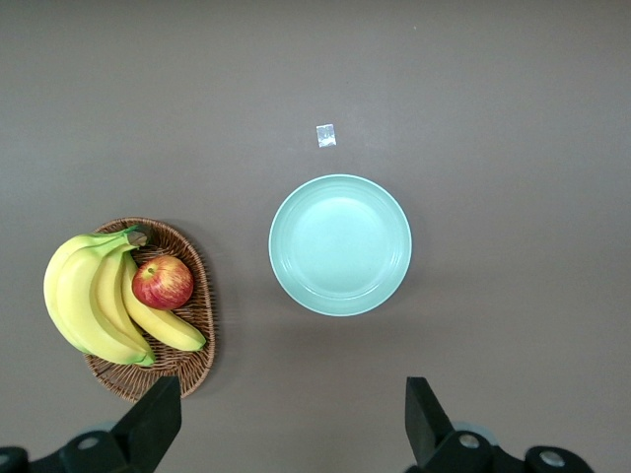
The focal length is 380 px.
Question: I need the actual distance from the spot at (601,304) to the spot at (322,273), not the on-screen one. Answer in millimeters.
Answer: 397 mm

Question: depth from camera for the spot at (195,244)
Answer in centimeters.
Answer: 56.6 cm

